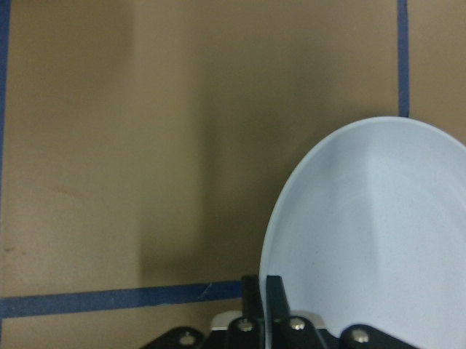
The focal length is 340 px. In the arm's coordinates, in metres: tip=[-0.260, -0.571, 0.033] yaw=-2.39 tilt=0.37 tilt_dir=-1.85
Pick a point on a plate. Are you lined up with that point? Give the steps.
Plate: pixel (365, 243)
Spot straight below the gripper: (238, 280)
Error right in the image ≈ 0.084 m
Error up in the image ≈ 0.016 m
Image right, in the arm's axes = (cos(yaw), sin(yaw)) = (cos(-2.39), sin(-2.39)) = (-0.731, -0.683)
Image up, in the arm's axes = (-sin(yaw), cos(yaw)) = (0.683, -0.731)
Move = error right × image right + error up × image up = 0.084 × (-0.731, -0.683) + 0.016 × (0.683, -0.731) = (-0.050, -0.069) m
Target = tip + move = (-0.260, -0.571) + (-0.050, -0.069) = (-0.310, -0.640) m
Distance to move = √((-0.050)² + (-0.069)²) = 0.085 m
Lined up (within 0.02 m)? 0.085 ≥ 0.02, so no
